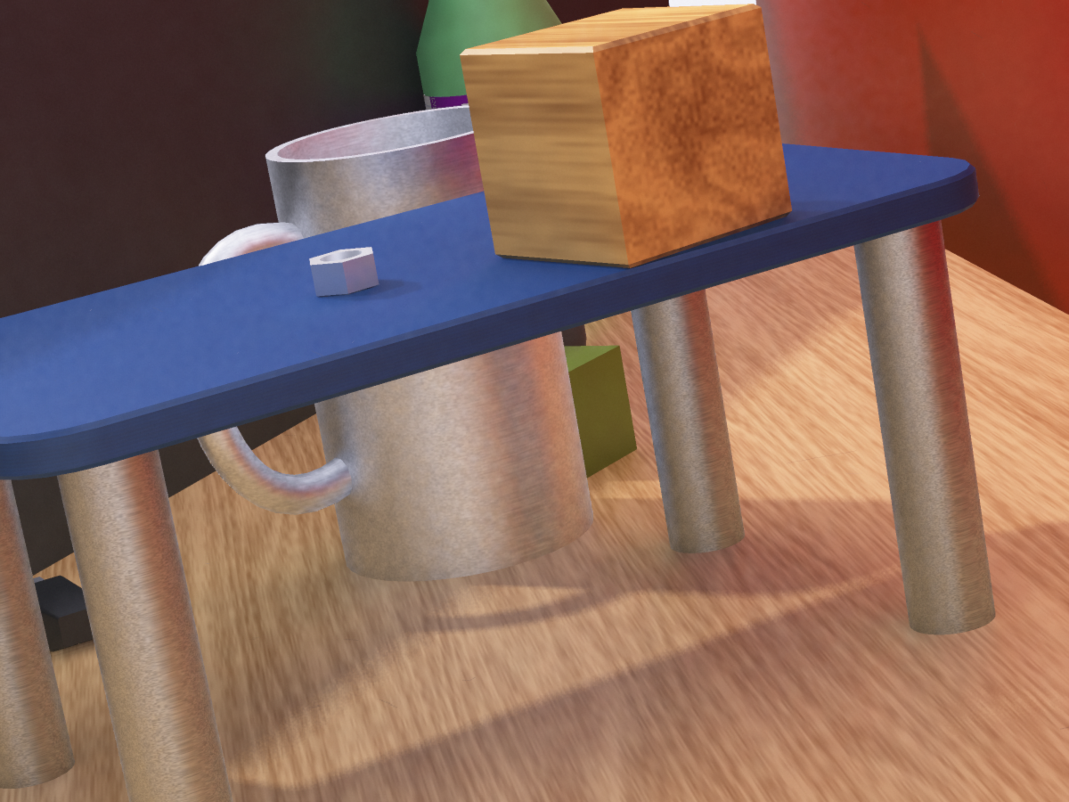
- What distance is the nut at (x=344, y=272) from the camera at? Answer in a sentence.
- The distance between the lens and the nut at (x=344, y=272) is 547 millimeters.
- Verify: the spot at (x=607, y=7) has smaller depth from the camera than the spot at (x=216, y=590). True or false?
- false
- Find which of the spot at (x=4, y=105) and the spot at (x=930, y=789) lies farther from the camera. Answer in a sentence.
- Comparing the spot at (x=4, y=105) with the spot at (x=930, y=789), the object at greater depth is the spot at (x=4, y=105).
- How far off is the cube at (x=627, y=135) from whoever took this picture? Answer in a sentence.
- The cube at (x=627, y=135) is at a depth of 522 millimeters.
- Compute the norm of the vector from the nut at (x=344, y=272) to the cube at (x=627, y=135). Answer in a sentence.
- The straight-line distance between the nut at (x=344, y=272) and the cube at (x=627, y=135) is 66 millimeters.
